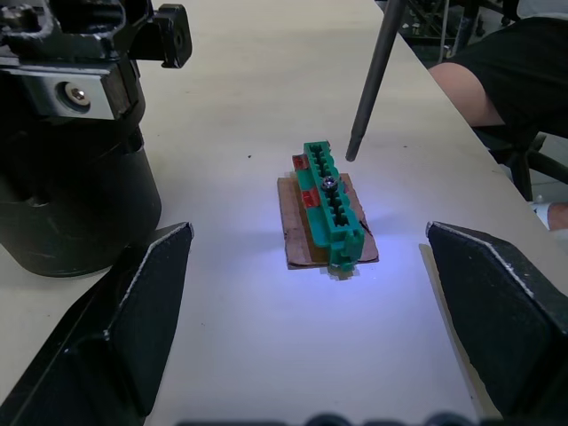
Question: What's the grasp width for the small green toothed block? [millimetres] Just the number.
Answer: 13

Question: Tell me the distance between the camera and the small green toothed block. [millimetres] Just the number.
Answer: 96

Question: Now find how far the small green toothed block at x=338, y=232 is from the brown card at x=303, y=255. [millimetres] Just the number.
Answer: 16

